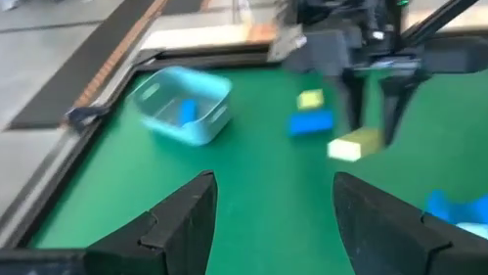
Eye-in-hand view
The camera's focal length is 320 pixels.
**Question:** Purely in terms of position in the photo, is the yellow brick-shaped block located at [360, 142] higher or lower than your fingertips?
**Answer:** higher

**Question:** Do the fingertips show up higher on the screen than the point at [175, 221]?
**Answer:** yes

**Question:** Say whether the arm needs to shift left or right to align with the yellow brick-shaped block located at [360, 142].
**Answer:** right

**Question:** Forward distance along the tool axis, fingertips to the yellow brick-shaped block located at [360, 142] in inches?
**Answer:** about 6.8 in

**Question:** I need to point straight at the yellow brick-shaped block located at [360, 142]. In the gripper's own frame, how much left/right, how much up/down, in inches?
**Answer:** 3.7 in to the right; 2.2 in down

